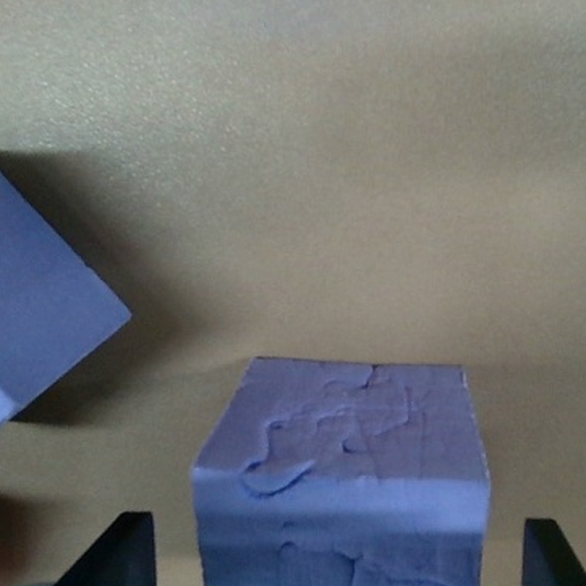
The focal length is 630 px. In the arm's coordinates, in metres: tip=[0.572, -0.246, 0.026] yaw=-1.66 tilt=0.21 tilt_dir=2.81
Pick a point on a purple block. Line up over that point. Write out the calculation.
Purple block: pixel (339, 525)
Where the gripper would land: (339, 550)
Offset right in the picture ≈ 0.004 m
Offset up in the picture ≈ 0.026 m
Picture right, in the arm's axes = (cos(yaw), sin(yaw)) = (cos(-1.66), sin(-1.66)) = (-0.089, -0.996)
Picture up, in the arm's axes = (-sin(yaw), cos(yaw)) = (0.996, -0.089)
Move = offset right · picture right + offset up · picture up = 0.004 · (-0.089, -0.996) + 0.026 · (0.996, -0.089) = (0.026, -0.006) m
Target = tip + move = (0.572, -0.246) + (0.026, -0.006) = (0.598, -0.252) m
Distance to move = √(0.026² + (-0.006)²) = 0.027 m
Lined up to begin with (within 0.02 m)? 0.027 ≥ 0.02, so no
